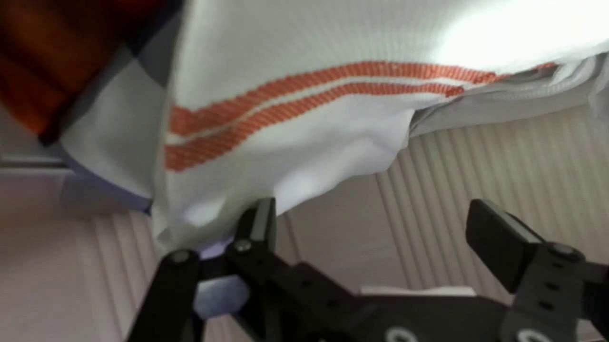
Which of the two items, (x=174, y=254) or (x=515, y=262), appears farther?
(x=515, y=262)

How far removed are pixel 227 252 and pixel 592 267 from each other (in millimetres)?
120

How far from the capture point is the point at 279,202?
163mm

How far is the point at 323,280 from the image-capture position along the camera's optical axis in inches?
3.63

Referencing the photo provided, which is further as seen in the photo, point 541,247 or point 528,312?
point 541,247

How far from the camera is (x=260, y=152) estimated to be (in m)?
0.13

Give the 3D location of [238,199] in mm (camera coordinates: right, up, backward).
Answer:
(-27, -11, -140)

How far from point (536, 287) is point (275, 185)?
98mm

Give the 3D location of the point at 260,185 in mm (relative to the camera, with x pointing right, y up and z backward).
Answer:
(-19, -6, -144)

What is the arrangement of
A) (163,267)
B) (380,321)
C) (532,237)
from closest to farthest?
(380,321), (163,267), (532,237)

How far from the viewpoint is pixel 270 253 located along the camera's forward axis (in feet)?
0.37

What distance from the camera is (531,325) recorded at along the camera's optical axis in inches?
2.98

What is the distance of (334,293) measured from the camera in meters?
0.09

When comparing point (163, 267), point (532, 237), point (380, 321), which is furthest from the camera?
point (532, 237)

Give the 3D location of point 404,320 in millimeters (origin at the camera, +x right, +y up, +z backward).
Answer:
(22, -32, -76)

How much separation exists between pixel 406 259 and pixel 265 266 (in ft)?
0.79

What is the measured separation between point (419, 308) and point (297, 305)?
3.2 centimetres

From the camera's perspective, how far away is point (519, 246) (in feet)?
0.41

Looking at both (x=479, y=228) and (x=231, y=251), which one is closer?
(x=231, y=251)

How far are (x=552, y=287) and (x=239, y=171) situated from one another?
0.10 meters

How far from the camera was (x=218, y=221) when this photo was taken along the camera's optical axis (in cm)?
14.1

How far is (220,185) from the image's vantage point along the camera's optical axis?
0.422 ft
